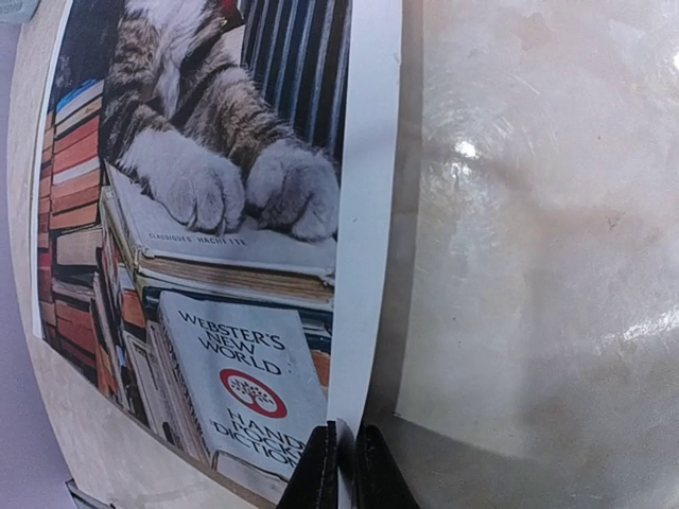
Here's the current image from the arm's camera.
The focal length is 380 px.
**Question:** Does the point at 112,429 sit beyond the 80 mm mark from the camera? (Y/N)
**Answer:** Y.

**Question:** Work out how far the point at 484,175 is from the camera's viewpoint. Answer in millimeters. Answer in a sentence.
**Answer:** From where the picture was taken, the point at 484,175 is about 81 mm away.

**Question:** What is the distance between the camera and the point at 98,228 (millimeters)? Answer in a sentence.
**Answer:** The distance from the camera to the point at 98,228 comes out to 162 mm.

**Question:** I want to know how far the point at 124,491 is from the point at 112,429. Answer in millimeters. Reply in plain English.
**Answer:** Straight-line distance, the point at 124,491 to the point at 112,429: 58 mm.

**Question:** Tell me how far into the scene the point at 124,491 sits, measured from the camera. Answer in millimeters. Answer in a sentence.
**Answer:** The image puts the point at 124,491 at a depth of 195 mm.

